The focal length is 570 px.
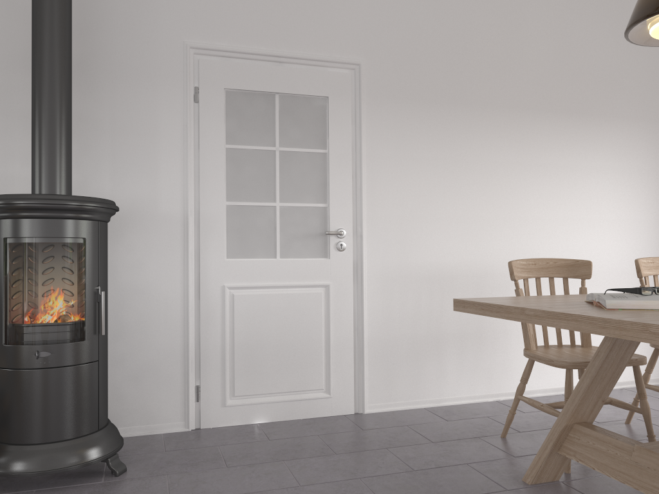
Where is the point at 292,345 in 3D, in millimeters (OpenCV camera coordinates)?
(-209, 558, 3224)

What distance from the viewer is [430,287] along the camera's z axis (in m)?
3.49

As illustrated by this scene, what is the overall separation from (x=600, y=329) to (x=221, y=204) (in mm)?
2122

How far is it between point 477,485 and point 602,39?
3181mm

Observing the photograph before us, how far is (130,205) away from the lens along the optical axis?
117 inches

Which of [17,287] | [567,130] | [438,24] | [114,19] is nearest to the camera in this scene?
[17,287]

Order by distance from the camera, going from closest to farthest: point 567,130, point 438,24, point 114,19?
point 114,19
point 438,24
point 567,130

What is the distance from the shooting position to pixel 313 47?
3.30m

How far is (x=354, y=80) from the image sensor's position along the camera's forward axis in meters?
3.40

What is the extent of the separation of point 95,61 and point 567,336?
331 cm

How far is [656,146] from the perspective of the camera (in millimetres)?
4063

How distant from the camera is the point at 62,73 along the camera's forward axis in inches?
98.1

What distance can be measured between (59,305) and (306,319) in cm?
135

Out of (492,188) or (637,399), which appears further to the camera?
(492,188)

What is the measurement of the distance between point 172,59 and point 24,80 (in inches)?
28.9

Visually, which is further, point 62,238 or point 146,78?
point 146,78

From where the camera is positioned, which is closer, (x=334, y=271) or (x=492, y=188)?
(x=334, y=271)

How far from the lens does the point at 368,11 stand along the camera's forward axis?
134 inches

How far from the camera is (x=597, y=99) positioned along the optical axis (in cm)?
391

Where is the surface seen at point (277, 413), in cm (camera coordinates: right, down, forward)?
(-29, 94, 320)

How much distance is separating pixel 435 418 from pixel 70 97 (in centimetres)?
249

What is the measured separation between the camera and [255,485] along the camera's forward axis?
2296 millimetres

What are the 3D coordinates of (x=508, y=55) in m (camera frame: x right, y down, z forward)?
(1.16, -1.24, 3.70)
